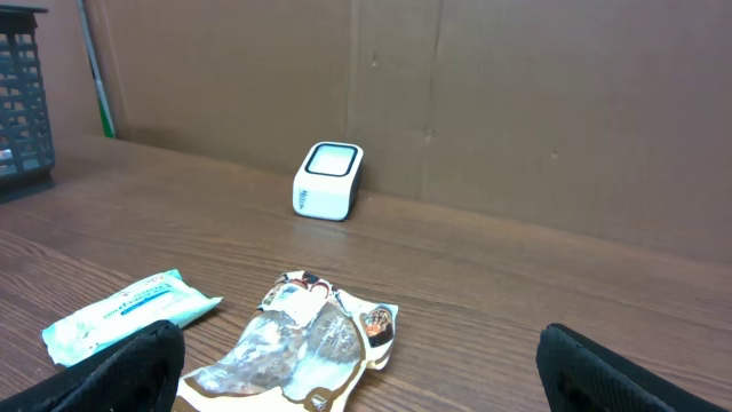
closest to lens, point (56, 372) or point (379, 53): point (56, 372)
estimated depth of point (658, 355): 34.5 cm
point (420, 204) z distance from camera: 64.1 cm
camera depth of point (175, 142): 87.8 cm
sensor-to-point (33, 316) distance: 35.5 cm
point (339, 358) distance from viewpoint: 30.6 cm
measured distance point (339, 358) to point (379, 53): 47.1 cm
